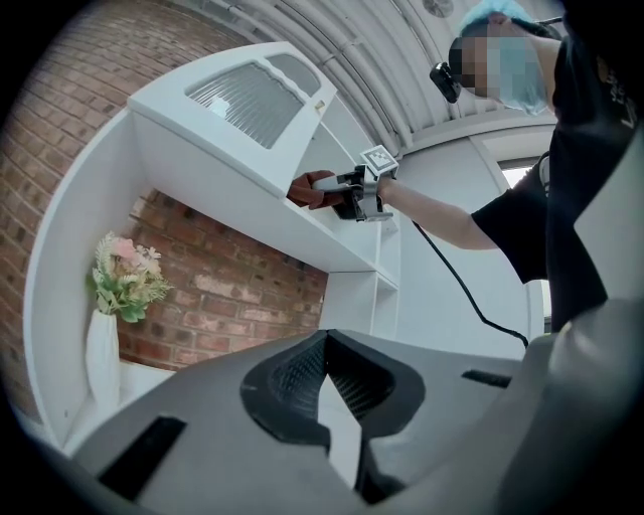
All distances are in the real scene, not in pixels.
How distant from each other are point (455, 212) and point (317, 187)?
29.8cm

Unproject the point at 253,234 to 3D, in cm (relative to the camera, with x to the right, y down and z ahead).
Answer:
(-21.7, -6.4, 43.8)

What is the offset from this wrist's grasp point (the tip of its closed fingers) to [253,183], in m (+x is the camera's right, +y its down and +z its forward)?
(-0.124, -0.172, 0.112)

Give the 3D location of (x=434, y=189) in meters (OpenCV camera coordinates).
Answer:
(0.957, -0.577, 1.092)

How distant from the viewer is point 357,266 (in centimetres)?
52.5

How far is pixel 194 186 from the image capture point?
241 mm

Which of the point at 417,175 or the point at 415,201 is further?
the point at 417,175

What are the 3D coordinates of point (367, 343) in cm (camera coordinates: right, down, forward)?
(2.7, 5.4, 8.4)

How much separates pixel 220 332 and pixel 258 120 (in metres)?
0.576

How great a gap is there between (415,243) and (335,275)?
794mm

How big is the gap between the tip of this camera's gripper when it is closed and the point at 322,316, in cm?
54.7

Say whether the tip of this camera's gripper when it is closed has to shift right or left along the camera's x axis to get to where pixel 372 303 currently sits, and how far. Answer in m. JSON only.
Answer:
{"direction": "right", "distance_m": 0.159}

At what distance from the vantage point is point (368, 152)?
0.278 meters

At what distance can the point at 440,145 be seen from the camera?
3.818 feet

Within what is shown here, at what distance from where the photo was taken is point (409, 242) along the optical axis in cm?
110.4

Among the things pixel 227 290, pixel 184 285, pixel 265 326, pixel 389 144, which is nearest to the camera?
pixel 184 285

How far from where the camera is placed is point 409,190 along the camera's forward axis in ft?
0.931

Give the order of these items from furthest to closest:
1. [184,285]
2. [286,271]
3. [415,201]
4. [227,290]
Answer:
[286,271] → [227,290] → [184,285] → [415,201]

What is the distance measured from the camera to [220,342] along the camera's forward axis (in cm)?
39.9

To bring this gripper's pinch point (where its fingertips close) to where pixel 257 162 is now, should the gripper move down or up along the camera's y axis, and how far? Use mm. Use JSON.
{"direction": "up", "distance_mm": 200}

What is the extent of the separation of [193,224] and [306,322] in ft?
1.937

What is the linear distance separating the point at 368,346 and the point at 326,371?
0.151 feet

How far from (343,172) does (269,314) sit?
61.5 centimetres

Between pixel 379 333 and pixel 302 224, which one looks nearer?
pixel 302 224

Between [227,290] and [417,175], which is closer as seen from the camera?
[227,290]

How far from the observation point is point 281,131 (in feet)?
0.804

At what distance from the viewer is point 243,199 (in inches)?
10.60
